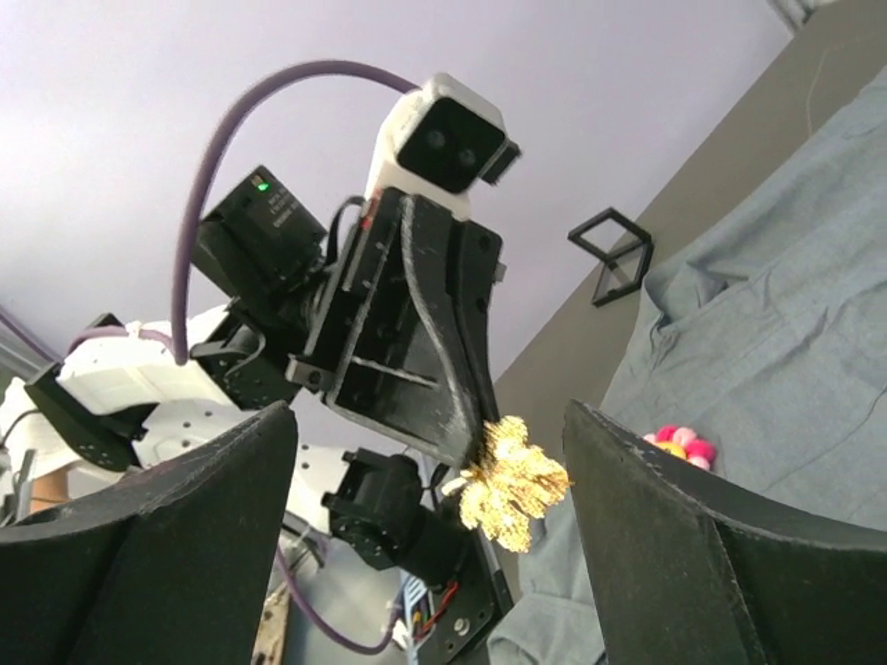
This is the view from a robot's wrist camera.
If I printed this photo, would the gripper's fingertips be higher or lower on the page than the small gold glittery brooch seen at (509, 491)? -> higher
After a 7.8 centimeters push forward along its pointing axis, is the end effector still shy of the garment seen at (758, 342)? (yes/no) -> yes
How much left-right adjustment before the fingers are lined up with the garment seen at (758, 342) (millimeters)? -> right: 240 millimeters
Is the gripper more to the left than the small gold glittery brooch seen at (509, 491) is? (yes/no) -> yes
